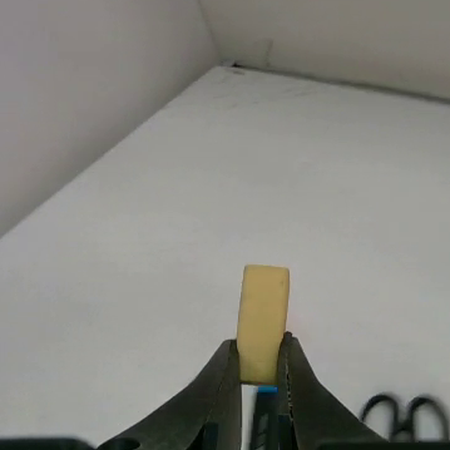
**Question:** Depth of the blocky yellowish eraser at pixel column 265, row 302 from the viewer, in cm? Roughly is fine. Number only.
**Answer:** 14

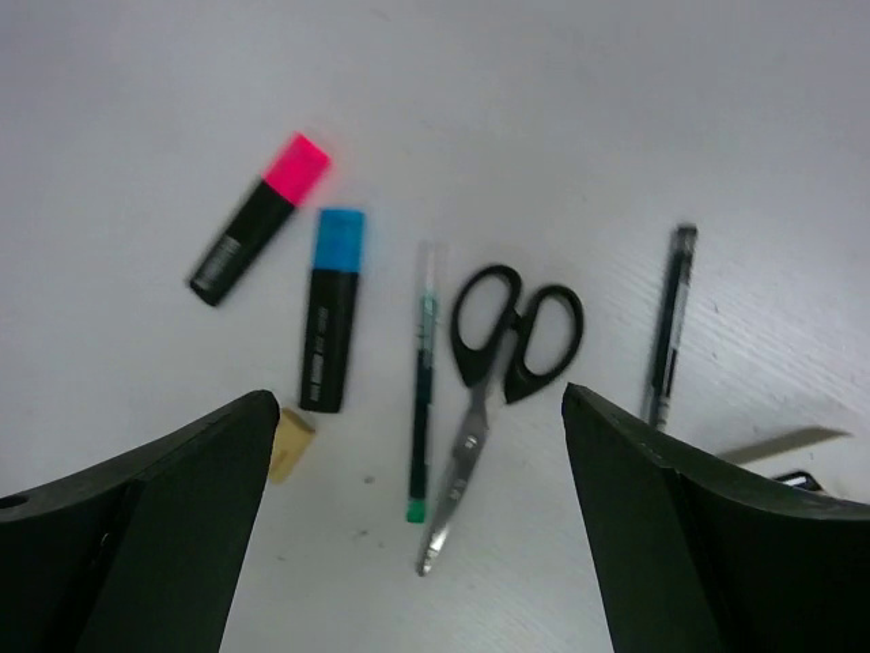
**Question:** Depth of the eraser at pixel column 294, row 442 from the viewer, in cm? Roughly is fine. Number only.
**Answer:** 27

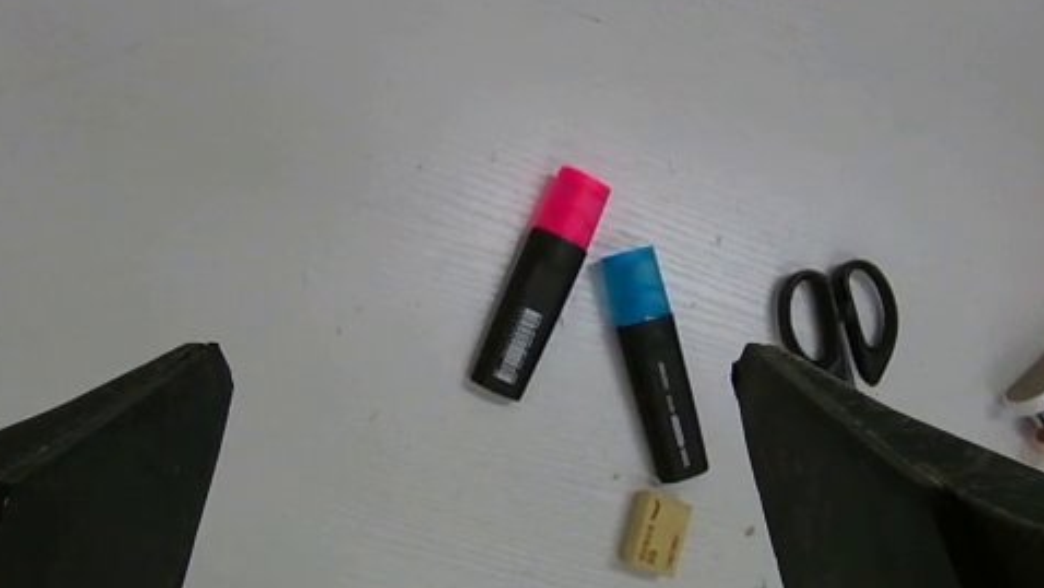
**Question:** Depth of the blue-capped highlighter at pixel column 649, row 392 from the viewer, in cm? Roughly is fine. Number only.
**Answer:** 38

